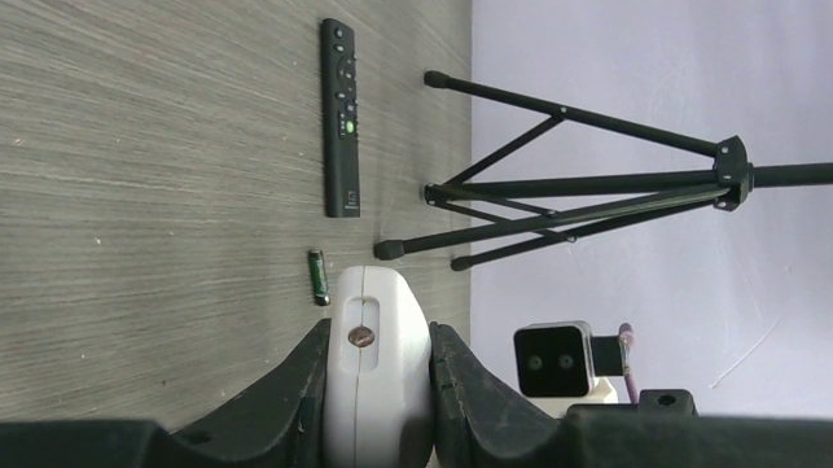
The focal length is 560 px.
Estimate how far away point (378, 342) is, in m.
0.108
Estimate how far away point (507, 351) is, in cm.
79.2
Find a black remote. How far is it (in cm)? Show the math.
Position in the image: (340, 57)
Edges: (337, 21), (342, 215)
Apparent size = sqrt((342 - 337)^2 + (215 - 21)^2) = 194 px
True size ≈ 14.9 cm
Distance = focal length * true size / apparent size = 560 * 14.9 / 194 = 43.0 cm
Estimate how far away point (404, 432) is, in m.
0.099
